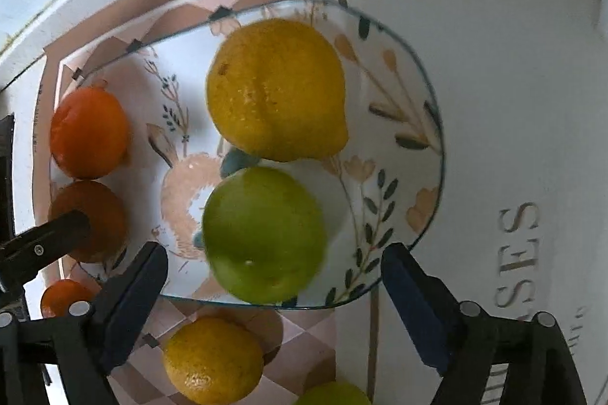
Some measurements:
the green lime depth from viewpoint	11.9 cm
the lemon or the floral plate in front	the lemon
the lemon width (real)	5.5 cm
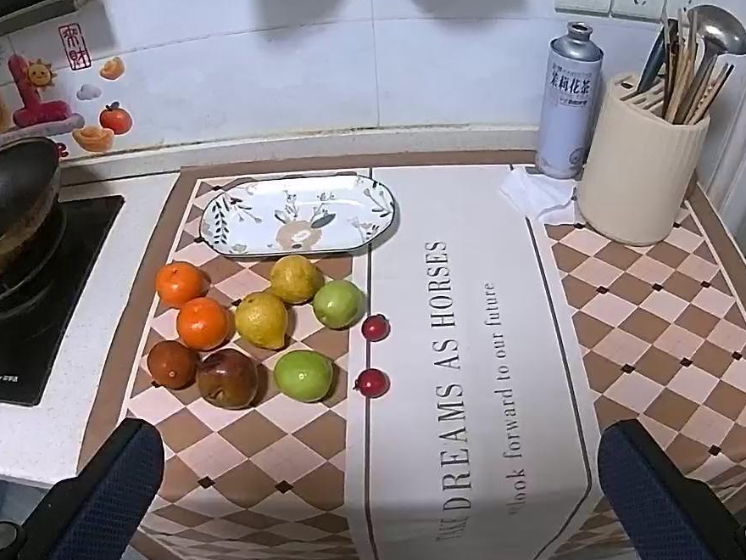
the metal bottle depth from viewpoint	69.1 cm
one of the fruits width (real)	6.3 cm
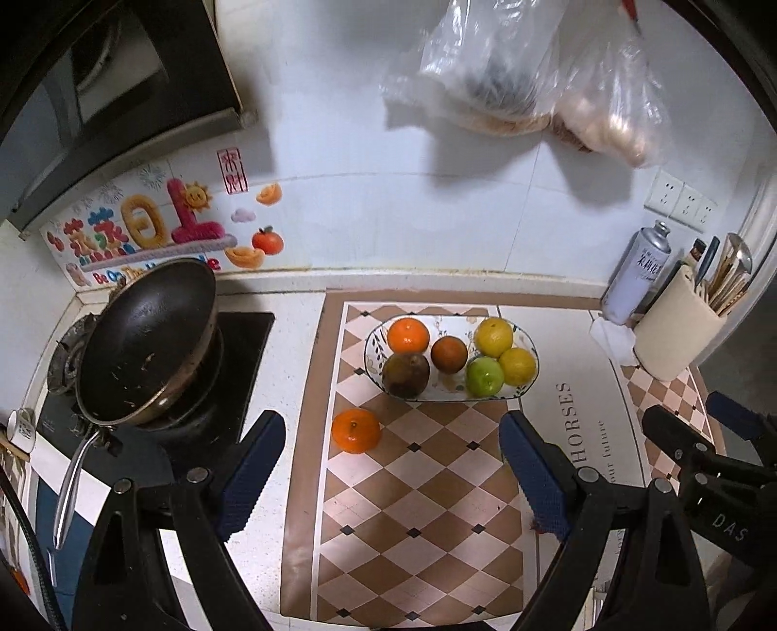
the orange depth from viewpoint	35.7 cm
the orange width (real)	6.5 cm
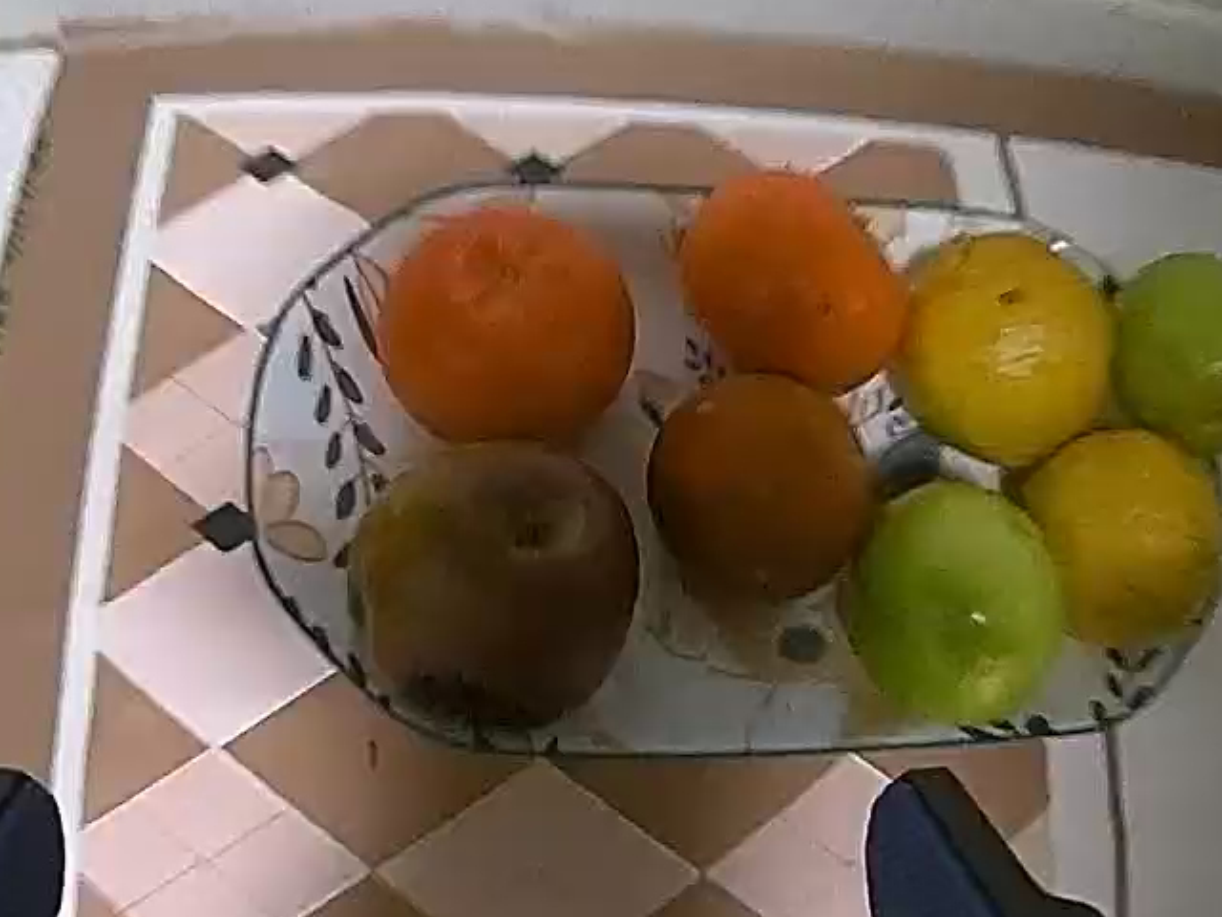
the brown apple depth from viewpoint	24.1 cm
the brown apple width (real)	6.4 cm
